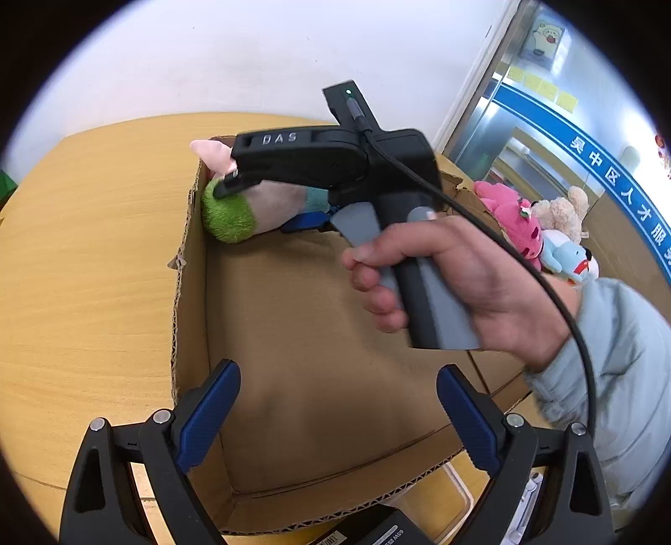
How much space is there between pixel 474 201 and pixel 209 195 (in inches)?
16.71

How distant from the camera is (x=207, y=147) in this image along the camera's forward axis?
6.64 inches

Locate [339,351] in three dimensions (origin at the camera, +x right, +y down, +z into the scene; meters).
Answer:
(0.002, 0.051, 0.211)

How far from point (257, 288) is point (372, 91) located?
2.506ft

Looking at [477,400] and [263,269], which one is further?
[263,269]

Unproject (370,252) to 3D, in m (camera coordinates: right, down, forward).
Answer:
(0.020, -0.023, 0.149)

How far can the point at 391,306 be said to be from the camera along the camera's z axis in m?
0.151

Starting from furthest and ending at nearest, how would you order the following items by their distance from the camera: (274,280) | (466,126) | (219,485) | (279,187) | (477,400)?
(466,126) > (274,280) > (279,187) > (219,485) > (477,400)

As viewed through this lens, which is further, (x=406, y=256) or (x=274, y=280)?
(x=274, y=280)

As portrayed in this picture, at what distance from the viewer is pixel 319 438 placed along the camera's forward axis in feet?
0.532

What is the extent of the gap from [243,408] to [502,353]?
301 millimetres

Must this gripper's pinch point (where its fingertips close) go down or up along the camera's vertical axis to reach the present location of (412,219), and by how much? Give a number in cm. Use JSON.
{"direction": "up", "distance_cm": 7.8}

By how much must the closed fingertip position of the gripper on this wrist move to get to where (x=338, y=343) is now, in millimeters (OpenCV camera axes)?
(1, 10, 86)

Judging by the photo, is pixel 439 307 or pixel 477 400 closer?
pixel 477 400

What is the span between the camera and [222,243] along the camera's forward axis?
9.41 inches

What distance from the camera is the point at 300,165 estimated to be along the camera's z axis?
0.145 meters

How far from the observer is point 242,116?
53.0 cm

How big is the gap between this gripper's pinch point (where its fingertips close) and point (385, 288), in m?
0.053

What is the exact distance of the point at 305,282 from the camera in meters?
0.245

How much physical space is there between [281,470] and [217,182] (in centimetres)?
22.5

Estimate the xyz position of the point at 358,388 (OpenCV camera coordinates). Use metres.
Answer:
(0.017, 0.078, 0.196)

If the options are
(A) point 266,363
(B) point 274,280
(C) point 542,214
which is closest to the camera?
(A) point 266,363

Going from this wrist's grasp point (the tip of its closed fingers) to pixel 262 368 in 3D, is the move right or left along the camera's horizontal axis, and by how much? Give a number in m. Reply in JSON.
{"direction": "left", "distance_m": 0.055}

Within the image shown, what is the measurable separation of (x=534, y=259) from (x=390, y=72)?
26.85 inches

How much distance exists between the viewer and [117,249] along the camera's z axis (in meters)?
0.199

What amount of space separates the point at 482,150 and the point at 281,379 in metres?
1.078

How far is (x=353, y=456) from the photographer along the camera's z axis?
0.525 ft
